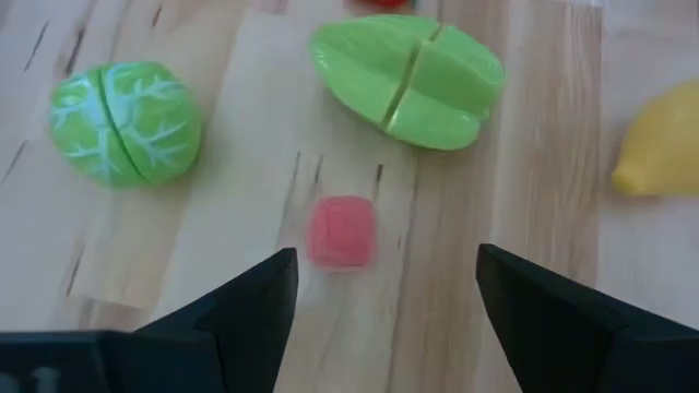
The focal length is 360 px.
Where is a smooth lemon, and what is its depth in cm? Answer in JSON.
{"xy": [661, 142], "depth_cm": 12.2}
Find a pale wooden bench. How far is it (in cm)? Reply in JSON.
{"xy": [218, 262], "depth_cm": 14.7}
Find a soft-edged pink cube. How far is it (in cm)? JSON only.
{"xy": [341, 231], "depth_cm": 12.9}
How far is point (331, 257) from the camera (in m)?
0.130
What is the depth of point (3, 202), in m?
0.158
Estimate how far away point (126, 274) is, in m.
0.147
